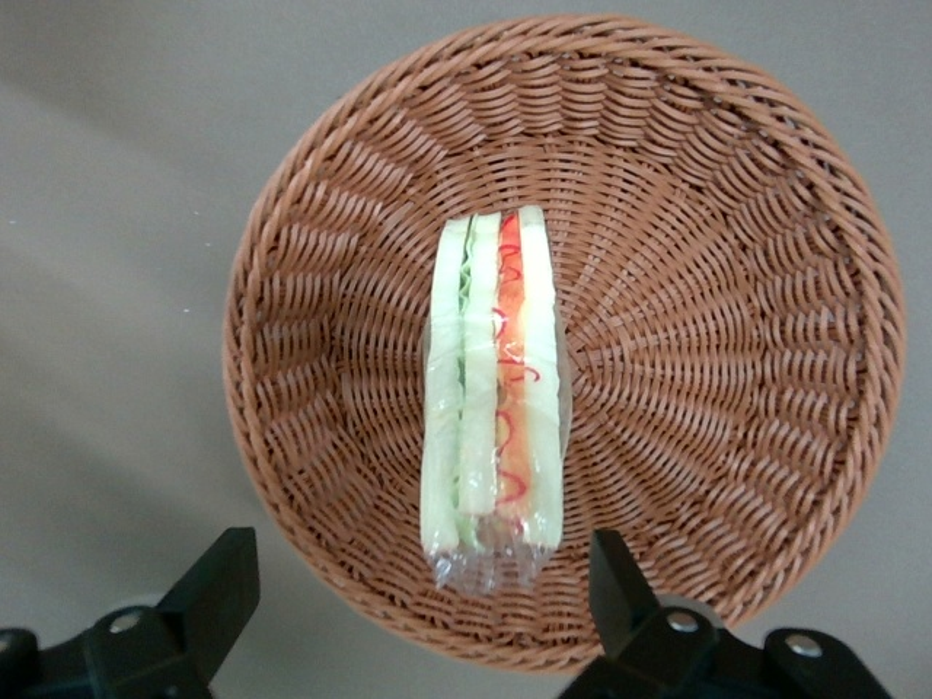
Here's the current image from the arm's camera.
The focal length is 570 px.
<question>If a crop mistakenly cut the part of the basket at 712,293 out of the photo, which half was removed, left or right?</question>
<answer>right</answer>
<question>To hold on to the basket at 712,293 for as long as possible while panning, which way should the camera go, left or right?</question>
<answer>right</answer>
